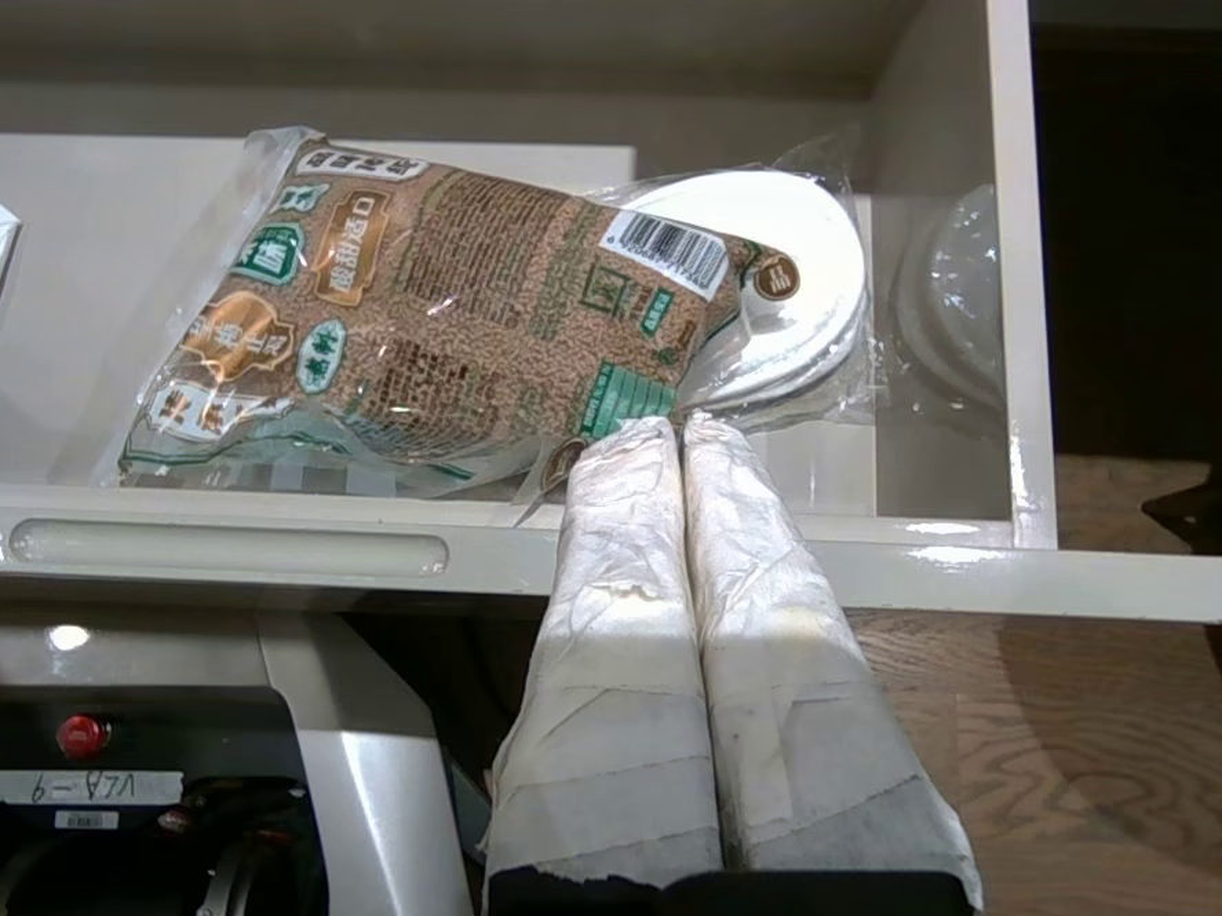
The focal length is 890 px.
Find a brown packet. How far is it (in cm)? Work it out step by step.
Pixel: (469, 311)
Edge pixels: (419, 463), (486, 176)
Span in pixels = sqrt((486 - 419)^2 + (463 - 176)^2) = 295 px
True span: about 12.8 cm
Distance from the camera = focal length * true span / span in pixels = 890 * 12.8 / 295 = 38.6 cm
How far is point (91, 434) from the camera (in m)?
0.449
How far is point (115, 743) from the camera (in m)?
0.570
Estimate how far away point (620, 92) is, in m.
0.487
